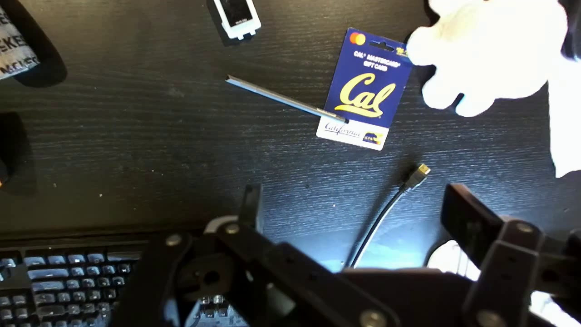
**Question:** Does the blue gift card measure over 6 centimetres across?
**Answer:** Yes

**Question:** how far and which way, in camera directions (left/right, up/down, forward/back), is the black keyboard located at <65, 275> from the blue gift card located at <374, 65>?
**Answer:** 39.4 centimetres to the left, 26.4 centimetres down and 3.6 centimetres forward

